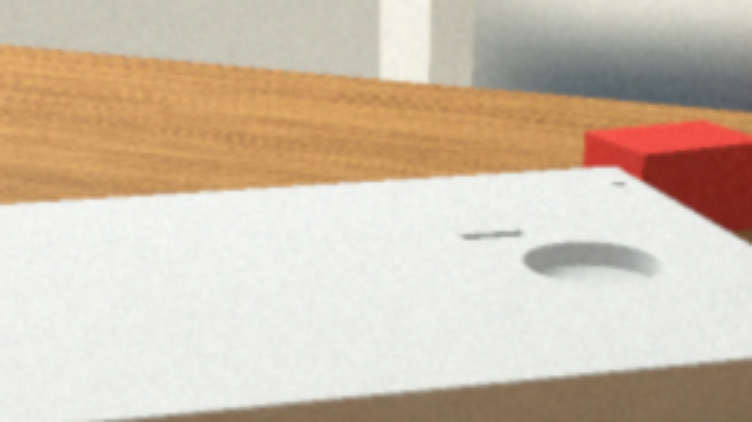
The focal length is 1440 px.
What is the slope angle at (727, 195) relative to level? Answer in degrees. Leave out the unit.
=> 90
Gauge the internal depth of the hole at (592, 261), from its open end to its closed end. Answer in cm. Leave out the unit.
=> 0.7
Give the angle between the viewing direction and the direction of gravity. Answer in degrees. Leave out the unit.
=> 74
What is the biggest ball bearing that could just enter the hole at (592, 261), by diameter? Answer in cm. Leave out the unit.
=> 3.6
